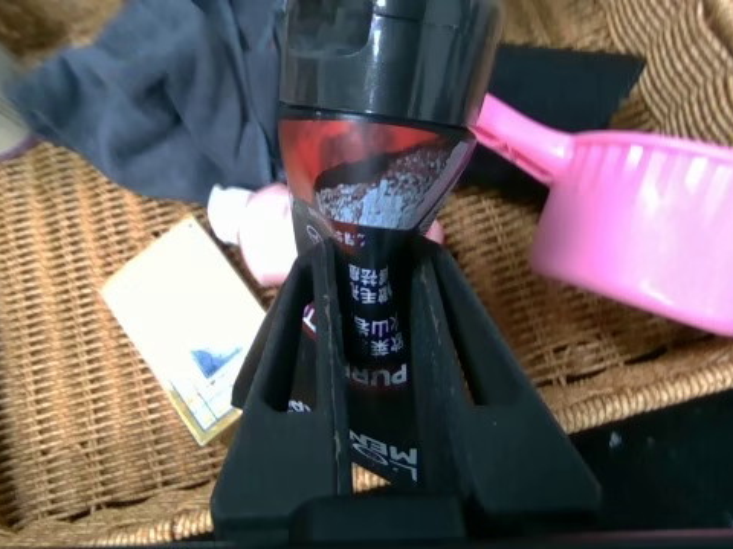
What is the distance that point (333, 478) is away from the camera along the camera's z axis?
0.067 metres

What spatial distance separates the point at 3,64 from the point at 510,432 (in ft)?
1.010

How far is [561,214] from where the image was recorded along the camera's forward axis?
0.198 metres

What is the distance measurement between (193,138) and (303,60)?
7.14 inches

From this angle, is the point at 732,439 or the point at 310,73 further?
the point at 732,439

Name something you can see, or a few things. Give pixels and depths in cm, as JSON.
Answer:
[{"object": "dark bottle", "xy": [374, 199], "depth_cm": 9.7}, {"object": "smooth pink scoop", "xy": [668, 214], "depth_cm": 17.4}]

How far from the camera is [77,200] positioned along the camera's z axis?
0.900 feet

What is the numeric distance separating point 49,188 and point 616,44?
1.066ft

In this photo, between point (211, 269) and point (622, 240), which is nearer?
point (622, 240)

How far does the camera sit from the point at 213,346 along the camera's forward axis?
0.231 metres

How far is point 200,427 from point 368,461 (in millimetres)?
134

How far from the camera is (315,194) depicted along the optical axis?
100mm

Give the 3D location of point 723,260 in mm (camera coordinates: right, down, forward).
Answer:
(118, -5, 173)

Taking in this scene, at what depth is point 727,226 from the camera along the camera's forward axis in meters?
0.170

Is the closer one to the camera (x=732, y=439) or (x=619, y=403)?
(x=619, y=403)

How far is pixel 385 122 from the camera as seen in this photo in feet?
0.298

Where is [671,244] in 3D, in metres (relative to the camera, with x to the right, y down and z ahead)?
(0.103, -0.010, 0.175)

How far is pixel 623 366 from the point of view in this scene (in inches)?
9.35
